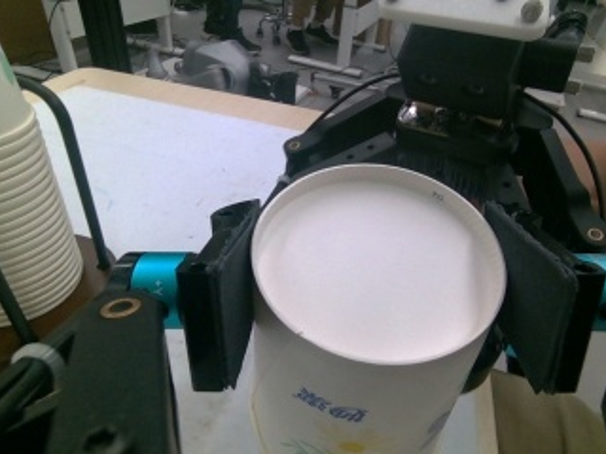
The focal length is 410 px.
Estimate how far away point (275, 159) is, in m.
0.442
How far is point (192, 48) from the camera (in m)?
1.908
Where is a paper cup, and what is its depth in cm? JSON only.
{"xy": [379, 269], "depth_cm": 9.1}
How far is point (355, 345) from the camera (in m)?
0.079
